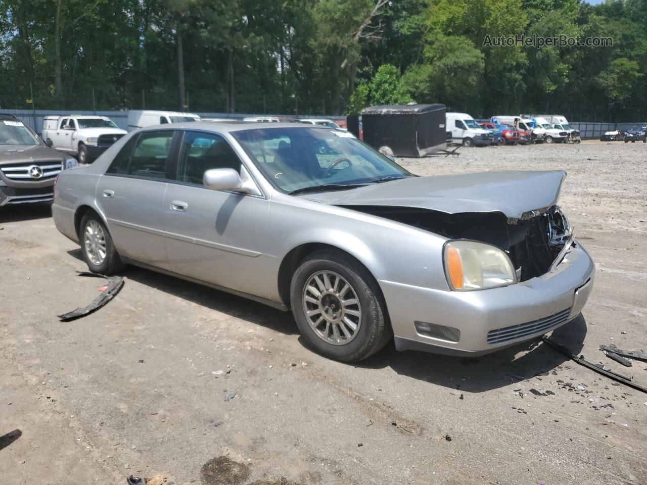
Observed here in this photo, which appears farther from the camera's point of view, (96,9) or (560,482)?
(96,9)

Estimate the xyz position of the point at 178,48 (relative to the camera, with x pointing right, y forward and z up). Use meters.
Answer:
(-10.10, 42.16, 13.51)

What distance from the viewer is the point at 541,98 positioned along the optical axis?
234 feet

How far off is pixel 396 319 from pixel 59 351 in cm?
244

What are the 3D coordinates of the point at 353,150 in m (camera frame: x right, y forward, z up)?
(0.26, 5.28, 0.80)

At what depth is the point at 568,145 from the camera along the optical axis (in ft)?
137

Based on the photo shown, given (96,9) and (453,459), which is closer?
(453,459)

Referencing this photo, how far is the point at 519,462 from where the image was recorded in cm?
293

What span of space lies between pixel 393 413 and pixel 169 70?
44.9 m

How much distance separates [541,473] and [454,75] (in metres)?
54.2

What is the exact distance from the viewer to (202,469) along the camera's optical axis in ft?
9.57

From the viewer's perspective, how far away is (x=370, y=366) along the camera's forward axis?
4.03 m

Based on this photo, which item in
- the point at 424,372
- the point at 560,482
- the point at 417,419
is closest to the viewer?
the point at 560,482

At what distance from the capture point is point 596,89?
74125mm

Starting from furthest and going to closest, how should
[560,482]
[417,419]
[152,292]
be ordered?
[152,292] → [417,419] → [560,482]

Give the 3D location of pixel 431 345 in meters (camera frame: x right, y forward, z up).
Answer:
(0.65, 3.64, -0.62)

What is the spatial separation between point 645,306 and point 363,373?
2871 mm

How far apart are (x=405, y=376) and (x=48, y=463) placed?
2102 mm

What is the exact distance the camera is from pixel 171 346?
4.44m

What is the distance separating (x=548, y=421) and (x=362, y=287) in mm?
1298

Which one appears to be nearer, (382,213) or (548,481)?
(548,481)

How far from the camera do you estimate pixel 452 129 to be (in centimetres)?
4088

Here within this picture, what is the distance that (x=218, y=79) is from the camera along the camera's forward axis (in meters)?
46.4
